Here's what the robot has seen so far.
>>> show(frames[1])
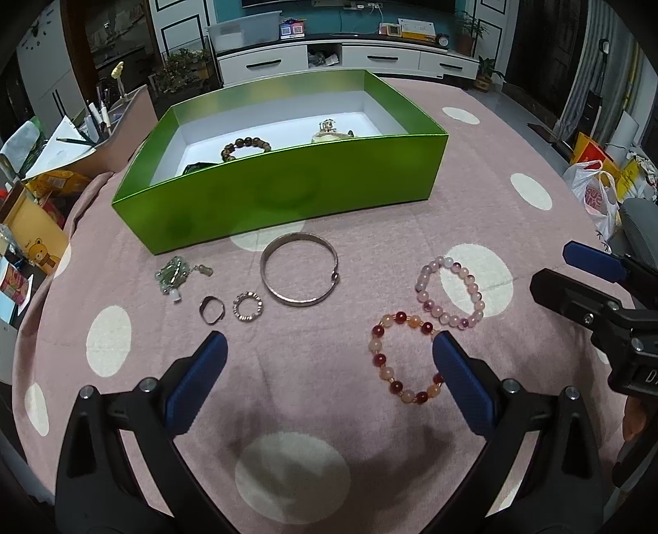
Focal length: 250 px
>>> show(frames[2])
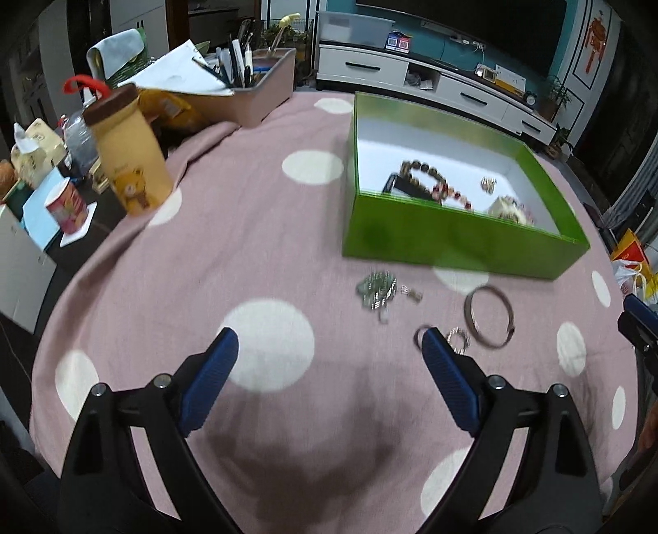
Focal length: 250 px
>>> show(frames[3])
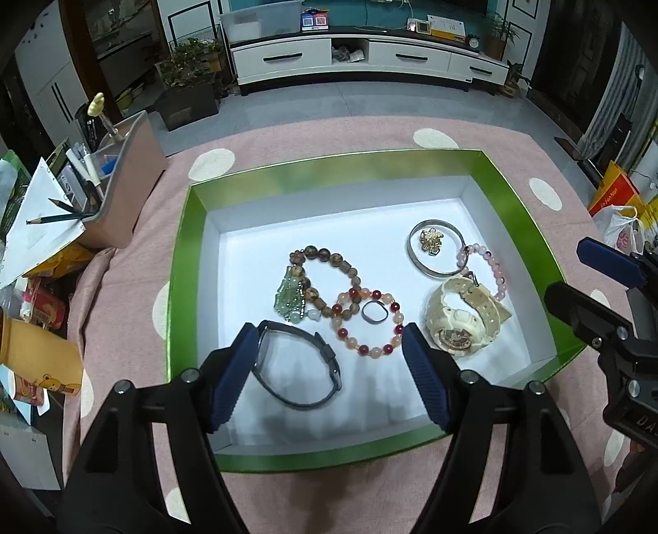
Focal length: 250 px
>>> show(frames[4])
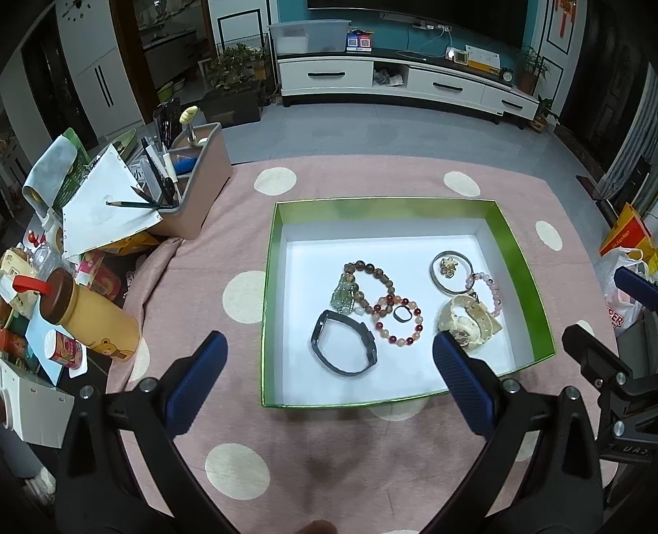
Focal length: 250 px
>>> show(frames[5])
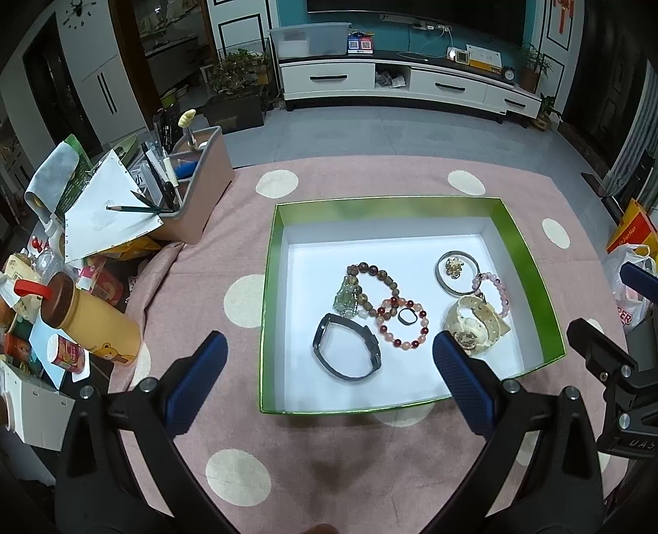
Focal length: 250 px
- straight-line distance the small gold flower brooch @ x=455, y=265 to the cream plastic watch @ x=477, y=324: 9.5 cm
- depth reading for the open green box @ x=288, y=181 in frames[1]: 17.8 cm
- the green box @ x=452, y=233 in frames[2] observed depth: 17.8 cm
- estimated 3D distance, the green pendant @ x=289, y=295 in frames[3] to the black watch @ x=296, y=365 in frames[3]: 5.6 cm
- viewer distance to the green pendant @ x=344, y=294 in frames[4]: 27.7 cm
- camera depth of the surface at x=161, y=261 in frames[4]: 30.1 cm
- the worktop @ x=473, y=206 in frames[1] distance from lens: 22.8 cm
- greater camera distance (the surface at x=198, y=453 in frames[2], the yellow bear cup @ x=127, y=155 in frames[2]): the yellow bear cup @ x=127, y=155 in frames[2]
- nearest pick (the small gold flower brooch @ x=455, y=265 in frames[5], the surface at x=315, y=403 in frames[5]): the surface at x=315, y=403 in frames[5]
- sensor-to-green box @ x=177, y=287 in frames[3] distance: 14.4 cm
